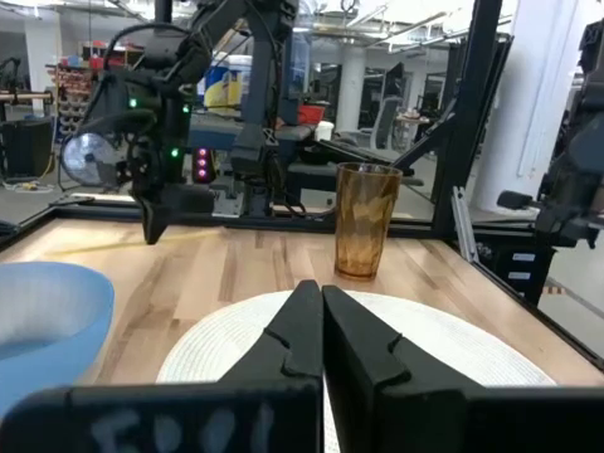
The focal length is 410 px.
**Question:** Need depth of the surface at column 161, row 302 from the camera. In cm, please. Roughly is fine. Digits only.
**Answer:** 40

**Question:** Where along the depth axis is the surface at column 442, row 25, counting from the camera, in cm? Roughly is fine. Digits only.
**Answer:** 401

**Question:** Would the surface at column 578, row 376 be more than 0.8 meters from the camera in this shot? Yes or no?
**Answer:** No.

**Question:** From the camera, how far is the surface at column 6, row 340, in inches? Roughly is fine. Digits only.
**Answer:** 12

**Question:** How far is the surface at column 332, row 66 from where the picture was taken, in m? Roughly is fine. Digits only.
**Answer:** 4.05

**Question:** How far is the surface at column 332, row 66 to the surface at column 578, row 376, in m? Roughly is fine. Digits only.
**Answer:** 4.06

